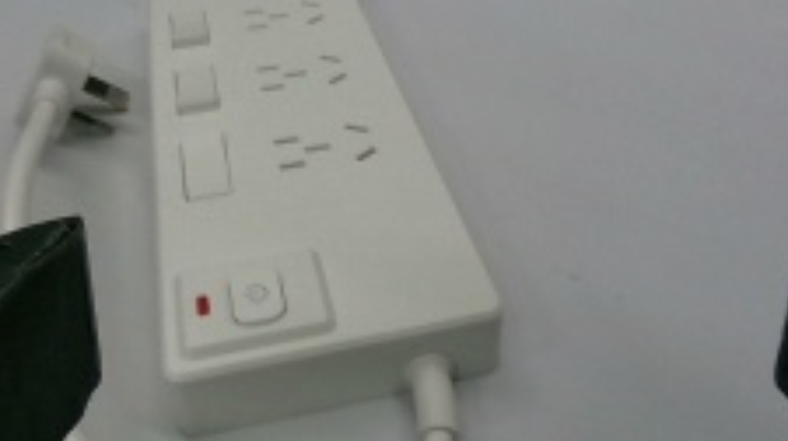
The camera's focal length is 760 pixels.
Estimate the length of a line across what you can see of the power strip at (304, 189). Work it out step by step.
True size ≈ 8.2 cm
Endpoints: (159, 210), (437, 170)
Apparent size = √((437 − 159)² + (210 − 170)²) = 281 px
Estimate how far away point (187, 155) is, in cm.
23.7
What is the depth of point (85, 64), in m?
0.268
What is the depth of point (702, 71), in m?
0.312
